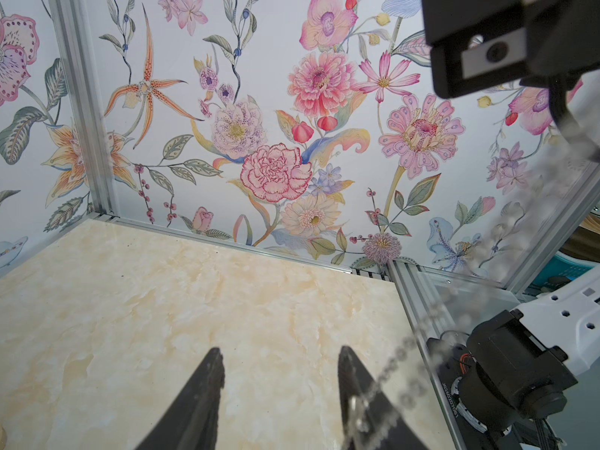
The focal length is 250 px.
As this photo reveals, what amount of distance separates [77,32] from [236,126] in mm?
330

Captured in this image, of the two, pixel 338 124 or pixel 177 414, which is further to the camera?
pixel 338 124

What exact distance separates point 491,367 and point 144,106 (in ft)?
2.317

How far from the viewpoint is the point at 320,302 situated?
48.9cm

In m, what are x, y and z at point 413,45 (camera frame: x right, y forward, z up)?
(0.196, 0.448, 0.292)

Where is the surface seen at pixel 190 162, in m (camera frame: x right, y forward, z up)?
(-0.254, 0.561, 0.136)

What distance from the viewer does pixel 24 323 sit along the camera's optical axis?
330 mm

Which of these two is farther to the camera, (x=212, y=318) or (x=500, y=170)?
(x=500, y=170)

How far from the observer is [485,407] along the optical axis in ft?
1.124

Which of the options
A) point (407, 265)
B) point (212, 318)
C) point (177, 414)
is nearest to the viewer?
point (177, 414)

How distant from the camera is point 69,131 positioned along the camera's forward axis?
492mm

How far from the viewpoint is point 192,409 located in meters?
0.065

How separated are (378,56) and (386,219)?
0.314m

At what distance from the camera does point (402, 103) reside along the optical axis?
491mm

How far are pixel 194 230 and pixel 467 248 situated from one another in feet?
2.222

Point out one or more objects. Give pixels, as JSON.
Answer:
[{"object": "necklace", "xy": [404, 350]}]

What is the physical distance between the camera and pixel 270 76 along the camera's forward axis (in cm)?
47.4

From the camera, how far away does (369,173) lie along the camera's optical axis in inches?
21.94
